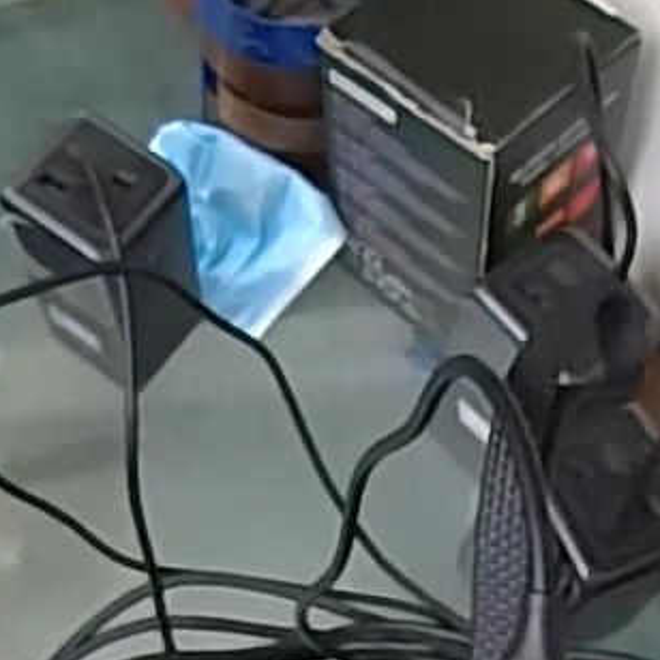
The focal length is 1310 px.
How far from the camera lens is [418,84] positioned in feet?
1.508

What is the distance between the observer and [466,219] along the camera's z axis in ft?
1.588

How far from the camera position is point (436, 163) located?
0.478 m

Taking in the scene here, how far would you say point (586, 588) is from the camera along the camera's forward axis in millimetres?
414

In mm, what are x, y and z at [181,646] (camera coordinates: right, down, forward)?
(-49, 103, 436)

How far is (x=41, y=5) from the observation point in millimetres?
662

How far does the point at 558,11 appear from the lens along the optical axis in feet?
1.569

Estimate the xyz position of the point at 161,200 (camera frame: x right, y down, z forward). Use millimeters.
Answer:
(-59, -46, 456)

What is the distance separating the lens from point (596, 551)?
1.359 feet

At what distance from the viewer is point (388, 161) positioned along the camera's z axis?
1.638 ft

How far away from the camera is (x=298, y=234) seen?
1.825 feet

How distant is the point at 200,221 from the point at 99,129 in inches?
4.40

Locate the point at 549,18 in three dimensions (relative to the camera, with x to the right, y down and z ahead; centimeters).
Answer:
(8.0, -11.4, 47.6)
